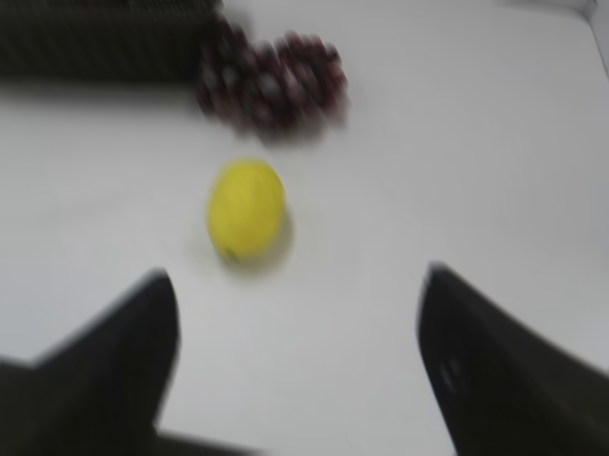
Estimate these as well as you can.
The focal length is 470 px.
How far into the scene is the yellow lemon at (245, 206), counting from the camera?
Approx. 33.4 centimeters

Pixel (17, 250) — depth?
Approx. 36.9 centimeters

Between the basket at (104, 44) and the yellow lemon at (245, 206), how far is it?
Approx. 21.7 centimeters

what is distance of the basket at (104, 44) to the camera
Approx. 42.0 centimeters

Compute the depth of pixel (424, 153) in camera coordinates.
Approx. 45.2 centimeters

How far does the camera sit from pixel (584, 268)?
Approx. 38.9 centimeters

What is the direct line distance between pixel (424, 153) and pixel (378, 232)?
Approx. 10.6 centimeters

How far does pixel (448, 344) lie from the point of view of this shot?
Approx. 10.4 centimeters

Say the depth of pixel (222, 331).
Approx. 34.1 centimeters

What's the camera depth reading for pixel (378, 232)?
Approx. 39.7 centimeters

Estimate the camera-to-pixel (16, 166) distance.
Approx. 41.6 centimeters

